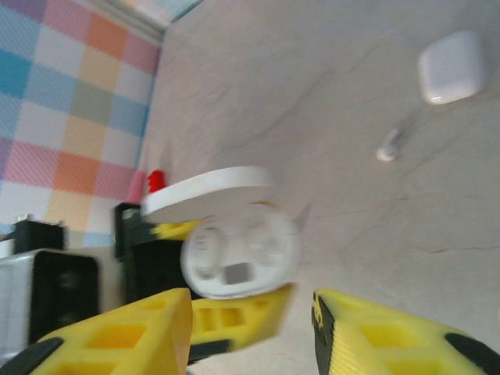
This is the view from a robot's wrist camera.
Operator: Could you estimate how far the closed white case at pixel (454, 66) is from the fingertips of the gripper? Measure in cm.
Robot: About 27.5 centimeters
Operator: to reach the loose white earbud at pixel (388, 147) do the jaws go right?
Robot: Yes
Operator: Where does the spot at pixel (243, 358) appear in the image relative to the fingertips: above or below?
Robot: Below
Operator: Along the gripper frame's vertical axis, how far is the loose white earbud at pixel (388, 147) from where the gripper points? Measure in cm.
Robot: Down 2.2 centimeters
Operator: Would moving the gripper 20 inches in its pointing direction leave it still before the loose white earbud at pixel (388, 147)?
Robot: No
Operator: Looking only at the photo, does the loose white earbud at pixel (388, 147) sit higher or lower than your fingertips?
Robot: Higher
